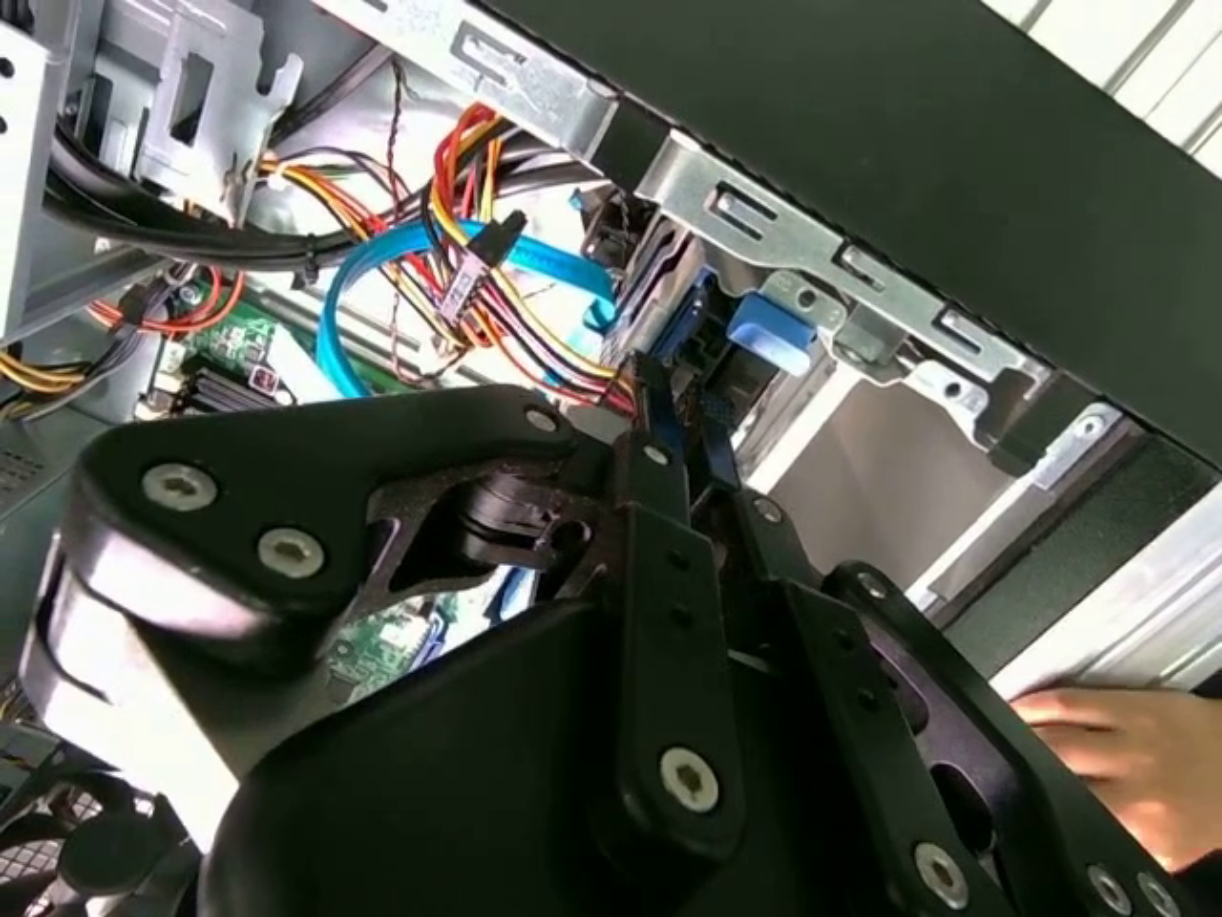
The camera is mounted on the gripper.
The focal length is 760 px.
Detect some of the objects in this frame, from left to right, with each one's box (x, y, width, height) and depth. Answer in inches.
black cooling fan: [0, 747, 199, 170], 12.9 in
black cable: [44, 122, 470, 149], 9.3 in
black cable: [50, 122, 149, 109], 6.9 in
green circuit board: [183, 302, 224, 92], 12.2 in
black cable: [269, 42, 124, 107], 10.2 in
green circuit board: [328, 600, 100, 103], 15.4 in
black cable: [496, 162, 113, 37], 8.6 in
blue plastic latch: [727, 292, 90, 84], 5.7 in

